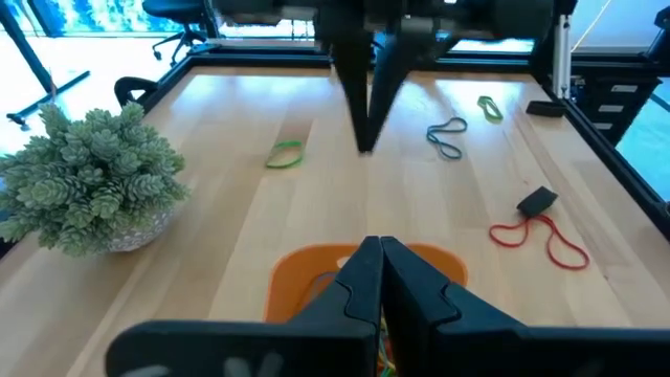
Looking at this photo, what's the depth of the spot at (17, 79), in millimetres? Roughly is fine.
~2548 millimeters.

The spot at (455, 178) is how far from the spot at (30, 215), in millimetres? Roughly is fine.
~438 millimeters.

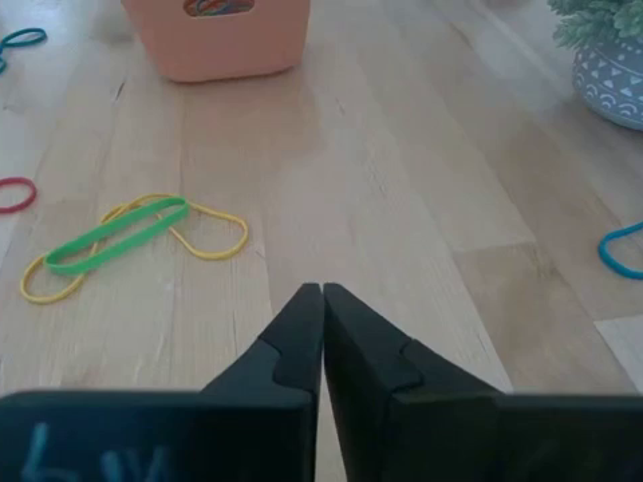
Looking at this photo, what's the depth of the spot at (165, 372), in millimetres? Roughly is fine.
~181 millimeters.

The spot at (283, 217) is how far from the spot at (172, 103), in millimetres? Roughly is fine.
~147 millimeters.

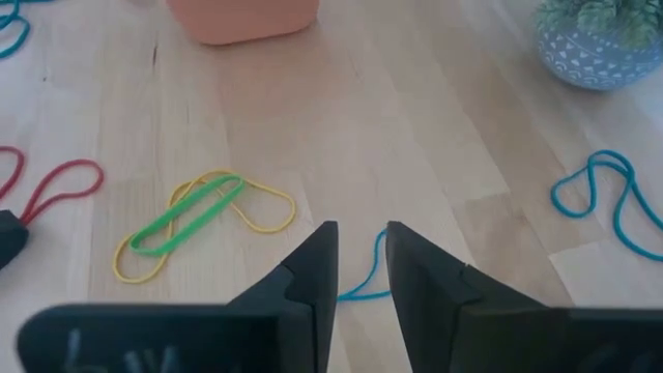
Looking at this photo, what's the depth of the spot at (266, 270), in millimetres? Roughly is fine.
~208 millimeters.

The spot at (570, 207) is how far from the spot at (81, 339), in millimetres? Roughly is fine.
~277 millimeters.

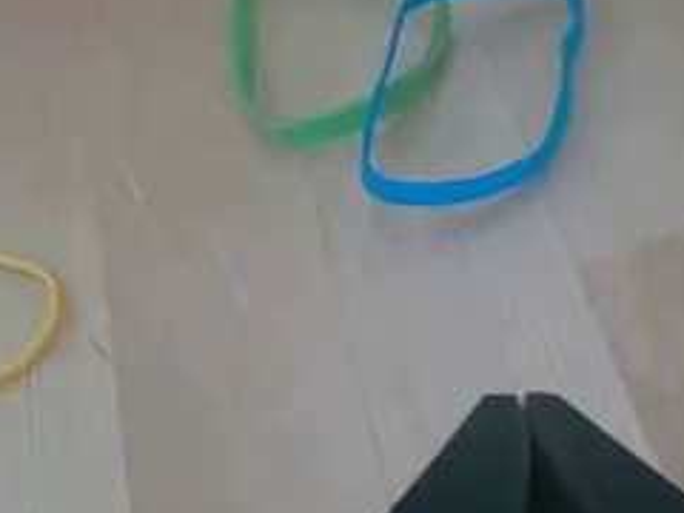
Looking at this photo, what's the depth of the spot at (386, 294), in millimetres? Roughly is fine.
~185 millimeters.

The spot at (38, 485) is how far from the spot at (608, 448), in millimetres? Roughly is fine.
~125 millimeters.

